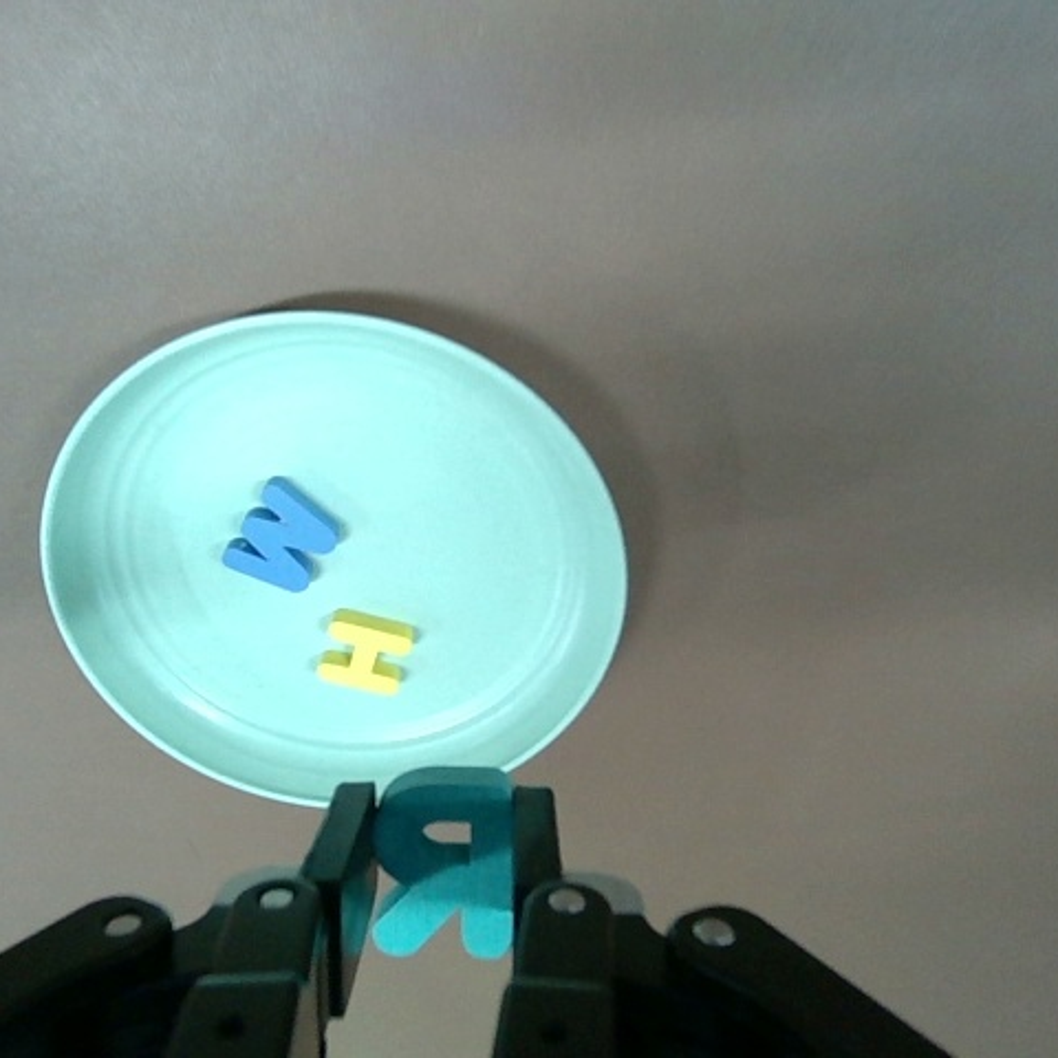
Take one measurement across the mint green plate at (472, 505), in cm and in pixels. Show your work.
Real span ≈ 19.5 cm
Edge pixels: (51, 605), (610, 498)
Span in the image = √((610 - 51)² + (605 - 498)²) = 569 px
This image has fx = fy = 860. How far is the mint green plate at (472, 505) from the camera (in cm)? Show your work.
Depth = focal length · real span / span in the image = 860 · 19.5 / 569 = 29.5 cm
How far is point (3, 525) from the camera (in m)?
0.310
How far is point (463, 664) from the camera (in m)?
0.335
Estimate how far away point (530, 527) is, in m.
0.306
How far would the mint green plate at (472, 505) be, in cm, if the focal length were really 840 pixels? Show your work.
Depth = focal length · real span / span in the image = 840 · 19.5 / 569 = 28.8 cm
